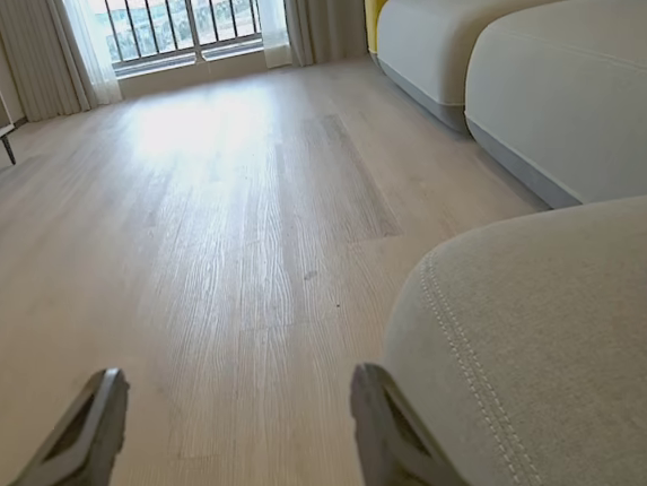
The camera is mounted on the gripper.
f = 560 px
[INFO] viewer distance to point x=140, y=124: 263 centimetres
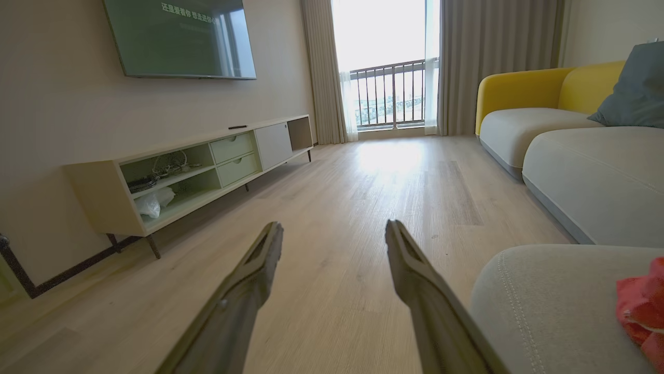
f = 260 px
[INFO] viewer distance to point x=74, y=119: 115 centimetres
